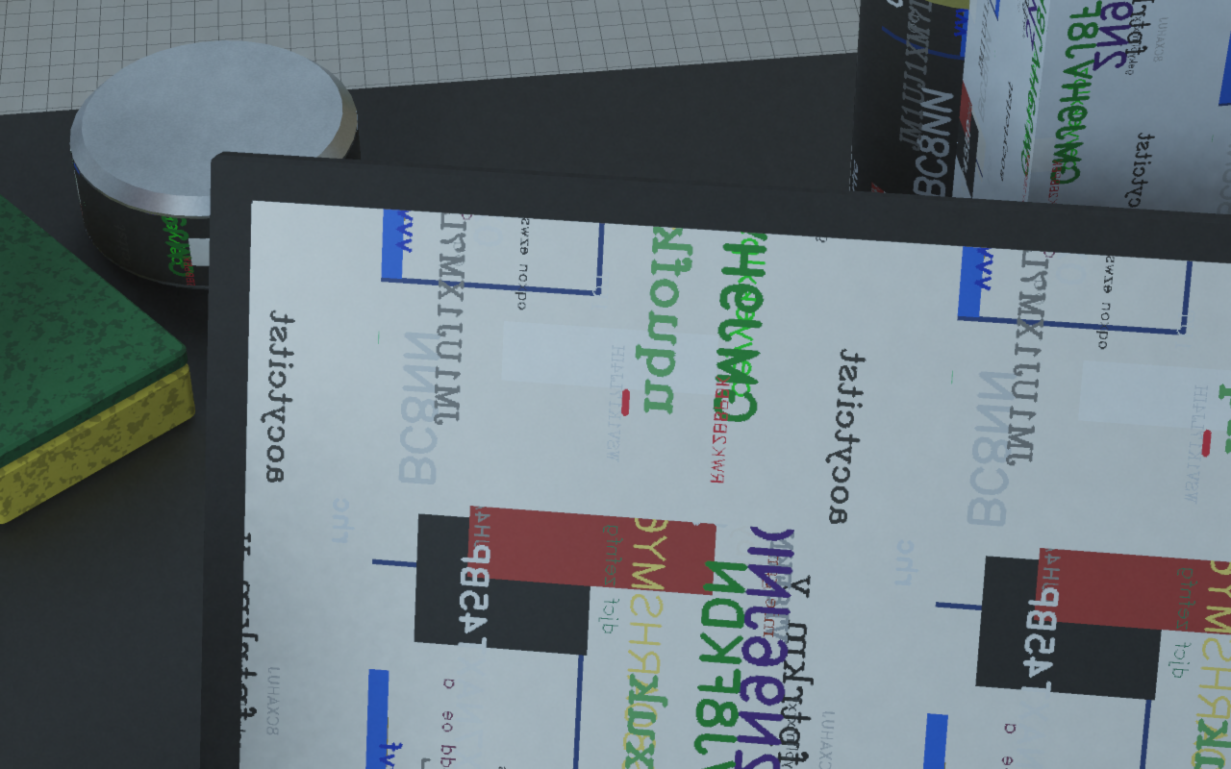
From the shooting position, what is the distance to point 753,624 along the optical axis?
59.5 centimetres

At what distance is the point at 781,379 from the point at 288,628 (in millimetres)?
120

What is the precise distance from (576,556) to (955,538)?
0.080 m

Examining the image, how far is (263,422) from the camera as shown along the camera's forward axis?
1.960 feet

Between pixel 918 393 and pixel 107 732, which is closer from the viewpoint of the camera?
pixel 918 393

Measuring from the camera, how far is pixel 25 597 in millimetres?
734

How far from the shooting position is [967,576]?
1.930ft

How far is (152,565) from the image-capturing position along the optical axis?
0.742 metres

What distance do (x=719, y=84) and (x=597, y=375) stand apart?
1.075 feet

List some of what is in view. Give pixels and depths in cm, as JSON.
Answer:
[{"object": "can", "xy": [176, 136], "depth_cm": 82.4}]

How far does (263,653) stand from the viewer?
608mm

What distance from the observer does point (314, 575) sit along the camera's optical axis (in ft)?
1.979

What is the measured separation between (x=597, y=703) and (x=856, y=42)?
1.543 m

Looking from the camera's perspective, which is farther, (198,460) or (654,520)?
(198,460)

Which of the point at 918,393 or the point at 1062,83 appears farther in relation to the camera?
the point at 1062,83

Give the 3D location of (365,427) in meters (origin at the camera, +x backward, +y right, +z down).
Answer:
(-0.595, -0.053, 0.009)

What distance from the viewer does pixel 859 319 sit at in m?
0.579

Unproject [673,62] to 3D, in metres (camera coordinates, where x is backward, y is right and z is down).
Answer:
(-2.083, 0.043, -0.239)
